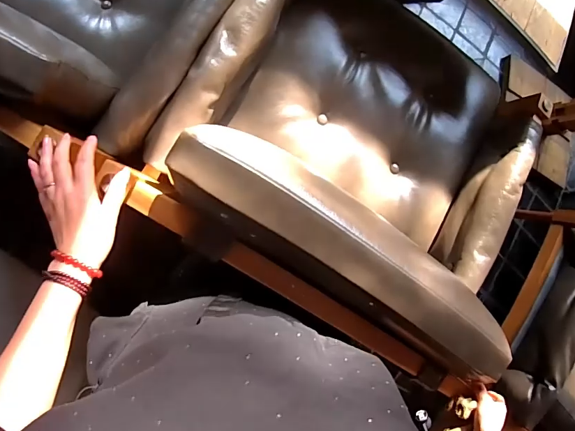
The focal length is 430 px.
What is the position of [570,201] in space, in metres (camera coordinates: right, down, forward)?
(1.312, -0.093, 1.652)

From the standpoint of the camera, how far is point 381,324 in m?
0.537

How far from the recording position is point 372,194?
0.937 metres

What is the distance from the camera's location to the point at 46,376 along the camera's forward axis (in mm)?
340

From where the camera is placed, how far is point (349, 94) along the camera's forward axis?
924 mm

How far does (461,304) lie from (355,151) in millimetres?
472

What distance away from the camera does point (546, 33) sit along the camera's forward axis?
77.6cm

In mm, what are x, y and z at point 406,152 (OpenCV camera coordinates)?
(279, -145, 963)

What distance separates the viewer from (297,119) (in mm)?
894

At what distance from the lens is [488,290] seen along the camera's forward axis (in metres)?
1.570

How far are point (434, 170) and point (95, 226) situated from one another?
2.646ft

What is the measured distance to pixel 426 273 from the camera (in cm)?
53.0

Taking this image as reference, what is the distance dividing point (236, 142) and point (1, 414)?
36.6cm

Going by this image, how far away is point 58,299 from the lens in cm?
37.3

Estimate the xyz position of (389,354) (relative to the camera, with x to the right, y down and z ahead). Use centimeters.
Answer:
(14.7, 18.4, 56.0)
